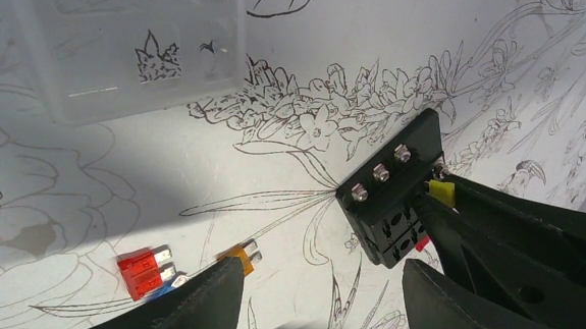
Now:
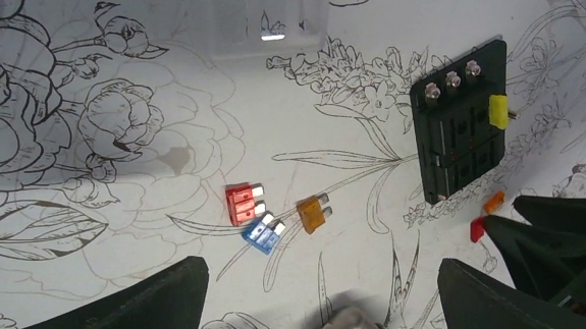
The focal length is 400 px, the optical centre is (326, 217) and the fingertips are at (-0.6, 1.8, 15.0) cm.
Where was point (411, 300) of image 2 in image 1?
[351, 316]
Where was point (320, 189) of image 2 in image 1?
[246, 236]
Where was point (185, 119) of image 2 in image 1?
[40, 189]
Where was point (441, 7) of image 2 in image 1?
[397, 11]
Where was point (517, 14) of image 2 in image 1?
[480, 15]
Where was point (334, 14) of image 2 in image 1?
[257, 29]
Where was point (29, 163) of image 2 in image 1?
out of view
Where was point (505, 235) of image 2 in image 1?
[450, 237]
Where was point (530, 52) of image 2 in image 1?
[490, 56]
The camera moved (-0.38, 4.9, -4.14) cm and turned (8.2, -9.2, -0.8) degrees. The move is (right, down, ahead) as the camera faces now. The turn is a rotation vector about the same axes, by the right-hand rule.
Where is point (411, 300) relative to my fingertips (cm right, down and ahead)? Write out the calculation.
Same point in image 1: (351, 316)
Lens distortion: small
Corrected for the turn = (351, 316) rotated by (-8.2, 9.2, 0.8) degrees = (418, 384)
Parallax in y = 384 - 300 = 84 px
Pixels from centre = 384 - 217 = 167 px
Depth = (focal length × move down - pixels from centre × move ahead) / parallax = (400 × 4.9 - 167 × (-4.14)) / 84 = (1960 - (-691.38)) / 84 = 2651.38 / 84 = 31.6 cm
Right of the camera = (x - centre x) × depth / focal length = (411 - 326) × 31.6 / 400 = 6.7 cm
Down from the camera = (y - centre y) × depth / focal length = (300 - 217) × 31.6 / 400 = 6.6 cm
Offset = (right, down, depth) - fingertips = (6.7, 6.6, 31.6) - (-0.6, 1.8, 15.0) = (7.3, 4.8, 16.6) cm
Between the fingers? no
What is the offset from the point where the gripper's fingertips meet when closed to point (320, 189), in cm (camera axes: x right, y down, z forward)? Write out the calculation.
Same point in image 1: (246, 236)
Lens distortion: small
Corrected for the turn = (246, 236) rotated by (-8.2, 9.2, 0.8) degrees = (310, 293)
Parallax in y = 293 - 189 = 104 px
Pixels from centre = 293 - 217 = 76 px
Depth = (focal length × move down - pixels from centre × move ahead) / parallax = (400 × 4.9 - 76 × (-4.14)) / 104 = (1960 - (-314.64)) / 104 = 2274.64 / 104 = 21.9 cm
Right of the camera = (x - centre x) × depth / focal length = (320 - 326) × 21.9 / 400 = -0.3 cm
Down from the camera = (y - centre y) × depth / focal length = (189 - 217) × 21.9 / 400 = -1.5 cm
Offset = (right, down, depth) - fingertips = (-0.3, -1.5, 21.9) - (-0.6, 1.8, 15.0) = (0.3, -3.3, 6.9) cm
Between the fingers? no
